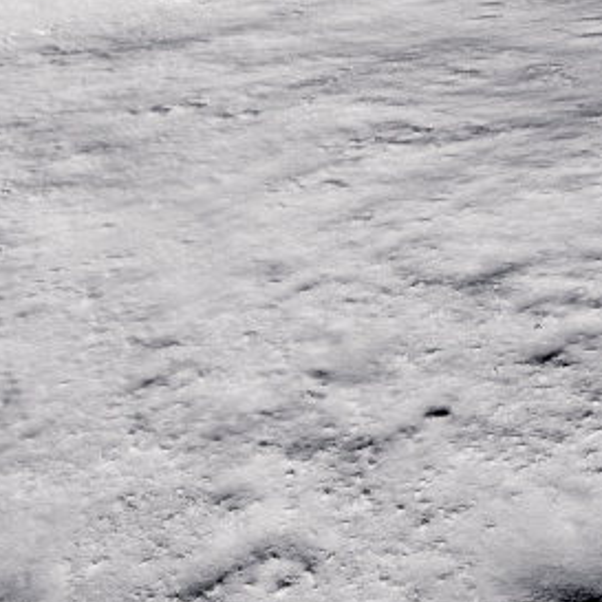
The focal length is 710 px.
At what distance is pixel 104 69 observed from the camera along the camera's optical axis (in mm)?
30484

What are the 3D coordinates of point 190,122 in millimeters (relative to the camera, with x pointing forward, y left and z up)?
(21469, 3189, 5417)

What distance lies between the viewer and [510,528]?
6.16 m

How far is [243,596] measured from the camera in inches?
272

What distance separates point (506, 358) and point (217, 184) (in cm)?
1044

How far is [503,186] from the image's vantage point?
12090 mm

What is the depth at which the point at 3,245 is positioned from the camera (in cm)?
1727

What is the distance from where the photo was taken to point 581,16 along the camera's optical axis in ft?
77.5

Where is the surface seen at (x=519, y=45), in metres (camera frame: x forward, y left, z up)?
(21.23, -7.04, 8.29)

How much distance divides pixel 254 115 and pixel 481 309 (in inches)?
517

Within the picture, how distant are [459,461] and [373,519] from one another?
0.99 meters

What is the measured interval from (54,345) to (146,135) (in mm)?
10092

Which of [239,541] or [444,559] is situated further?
[239,541]

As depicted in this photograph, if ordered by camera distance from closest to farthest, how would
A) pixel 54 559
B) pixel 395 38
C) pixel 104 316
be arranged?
pixel 54 559 → pixel 104 316 → pixel 395 38

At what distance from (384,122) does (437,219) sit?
643 cm

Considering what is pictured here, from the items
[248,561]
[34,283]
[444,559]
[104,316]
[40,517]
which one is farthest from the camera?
[34,283]

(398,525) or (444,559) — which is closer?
(444,559)

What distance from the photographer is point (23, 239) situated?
17321 millimetres

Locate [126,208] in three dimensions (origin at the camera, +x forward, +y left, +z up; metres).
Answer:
(17.26, 3.93, 2.25)

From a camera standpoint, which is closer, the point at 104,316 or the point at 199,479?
the point at 199,479

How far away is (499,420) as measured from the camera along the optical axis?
7.33 metres

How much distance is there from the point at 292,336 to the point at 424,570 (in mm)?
4689

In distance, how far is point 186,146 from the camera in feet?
64.8
